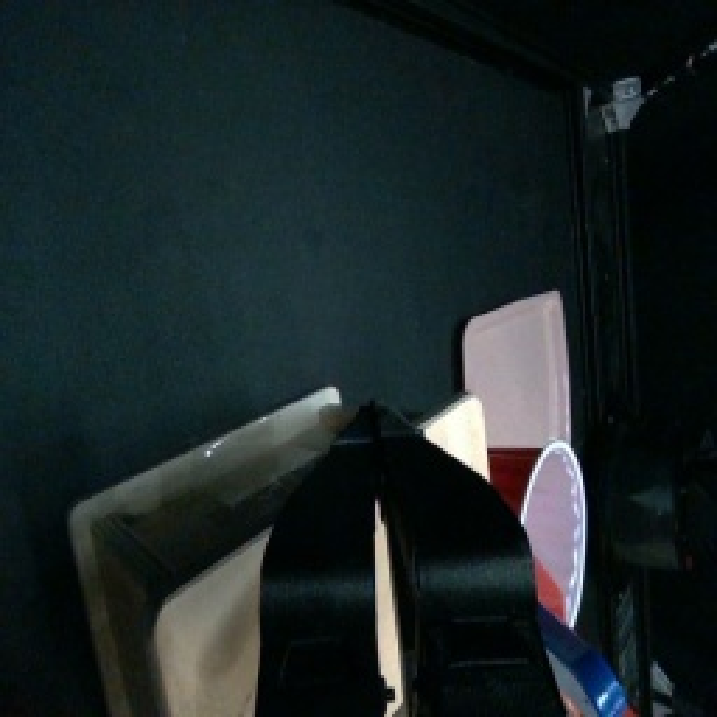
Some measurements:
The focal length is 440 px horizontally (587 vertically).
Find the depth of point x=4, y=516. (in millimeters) 157 millimeters.
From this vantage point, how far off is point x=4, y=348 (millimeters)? 156 millimeters.
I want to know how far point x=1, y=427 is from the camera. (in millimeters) 156 millimeters.
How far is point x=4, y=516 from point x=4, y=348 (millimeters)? 46 millimeters.
